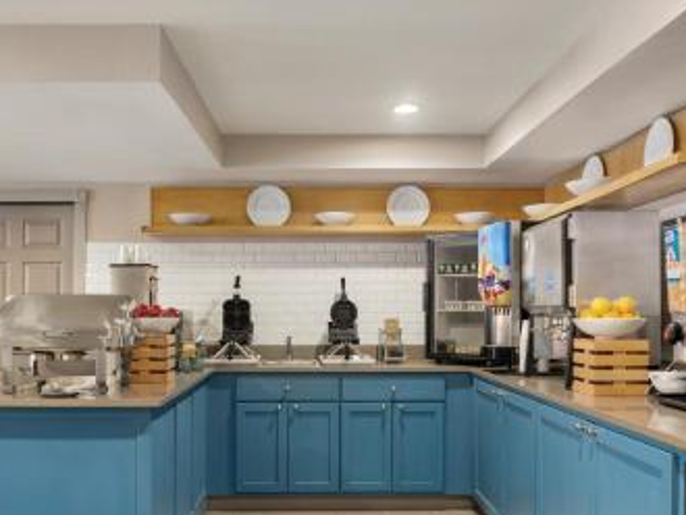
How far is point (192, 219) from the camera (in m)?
6.098
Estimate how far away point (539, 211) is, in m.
5.309
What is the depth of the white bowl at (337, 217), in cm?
605.5
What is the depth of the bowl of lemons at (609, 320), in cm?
337.6
